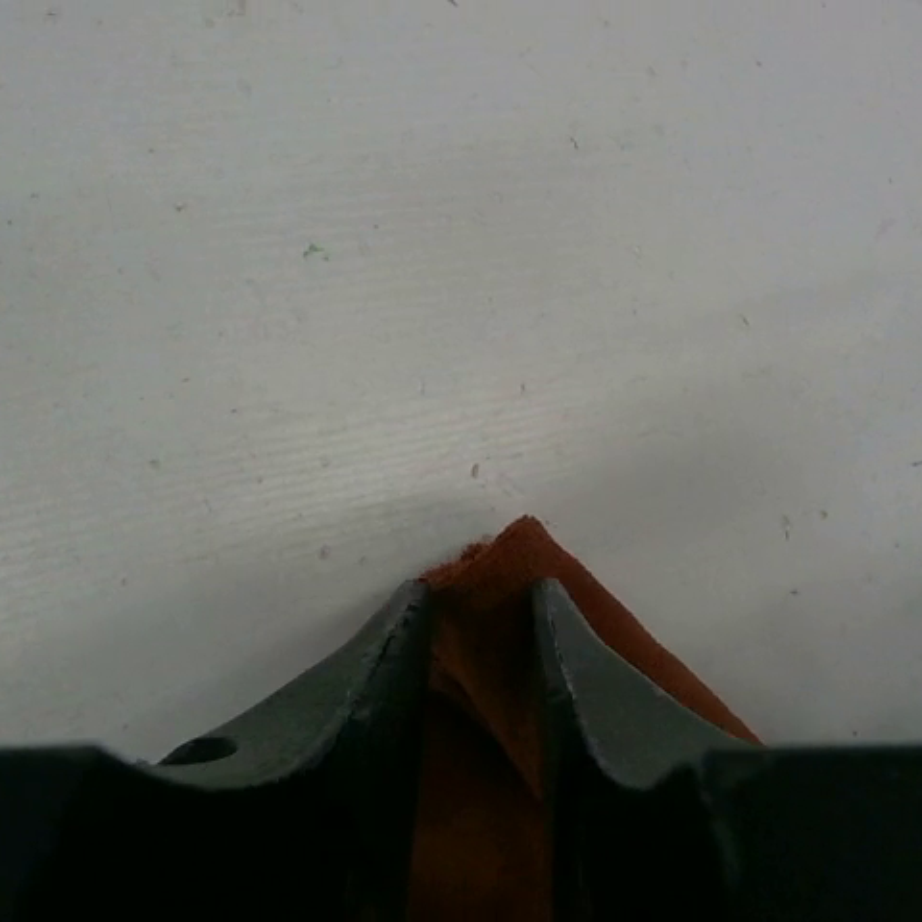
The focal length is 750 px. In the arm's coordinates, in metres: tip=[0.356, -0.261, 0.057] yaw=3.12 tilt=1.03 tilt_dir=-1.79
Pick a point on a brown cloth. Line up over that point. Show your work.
Brown cloth: pixel (481, 865)
Going straight down, the gripper lands at: (433, 589)
Offset right in the picture ≈ 0.011 m
Offset up in the picture ≈ -0.066 m
Picture right, in the arm's axes = (cos(yaw), sin(yaw)) = (cos(3.12), sin(3.12)) = (-1.000, 0.022)
Picture up, in the arm's axes = (-sin(yaw), cos(yaw)) = (-0.022, -1.000)
Move = offset right × picture right + offset up × picture up = 0.011 × (-1.000, 0.022) + (-0.066) × (-0.022, -1.000) = (-0.010, 0.066) m
Target = tip + move = (0.356, -0.261) + (-0.010, 0.066) = (0.346, -0.195) m
Length of the move = √((-0.010)² + 0.066²) = 0.067 m
Lined up already (within 0.02 m)? 0.067 ≥ 0.02, so no
